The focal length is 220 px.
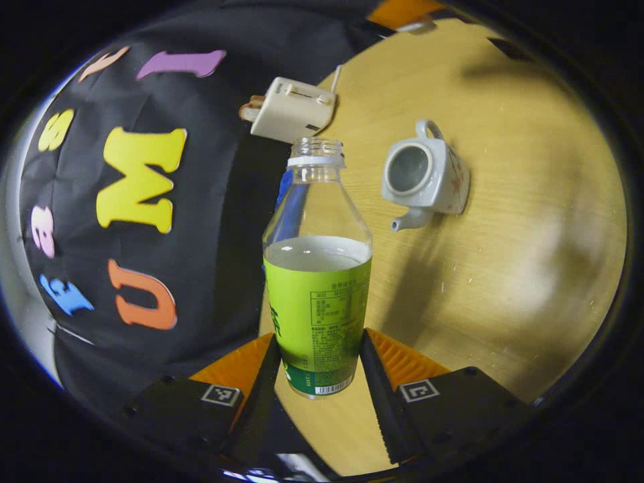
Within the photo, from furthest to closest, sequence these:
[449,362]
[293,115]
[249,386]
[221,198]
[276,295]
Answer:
[221,198] → [293,115] → [449,362] → [276,295] → [249,386]

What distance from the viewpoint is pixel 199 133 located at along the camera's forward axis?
44.5cm

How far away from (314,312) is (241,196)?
1.750ft

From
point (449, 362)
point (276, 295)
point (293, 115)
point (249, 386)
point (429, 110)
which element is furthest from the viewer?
point (293, 115)

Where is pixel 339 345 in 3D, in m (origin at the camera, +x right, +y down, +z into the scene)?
(0.010, 0.064, 0.104)

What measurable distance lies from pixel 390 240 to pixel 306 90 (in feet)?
1.18

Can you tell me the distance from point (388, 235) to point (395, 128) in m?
0.16

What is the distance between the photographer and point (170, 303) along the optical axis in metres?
0.54

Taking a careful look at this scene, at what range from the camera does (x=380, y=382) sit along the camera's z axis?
0.08 meters

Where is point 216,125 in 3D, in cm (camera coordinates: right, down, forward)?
(-28.7, -36.6, 45.8)

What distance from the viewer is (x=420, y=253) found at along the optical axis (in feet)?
0.62

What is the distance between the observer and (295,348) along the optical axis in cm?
10.5

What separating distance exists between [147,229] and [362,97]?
2.109ft

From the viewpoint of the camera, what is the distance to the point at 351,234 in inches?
3.97

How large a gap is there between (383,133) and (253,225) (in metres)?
0.45

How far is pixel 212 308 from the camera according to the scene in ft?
1.98

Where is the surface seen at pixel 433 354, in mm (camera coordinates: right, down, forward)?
(103, 116, 150)

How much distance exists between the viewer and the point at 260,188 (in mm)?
568

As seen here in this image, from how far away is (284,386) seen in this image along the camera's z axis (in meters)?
0.45

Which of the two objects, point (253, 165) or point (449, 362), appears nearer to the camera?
point (449, 362)

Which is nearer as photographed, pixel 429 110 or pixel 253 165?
pixel 429 110

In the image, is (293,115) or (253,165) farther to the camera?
(253,165)

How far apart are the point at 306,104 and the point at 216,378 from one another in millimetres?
456
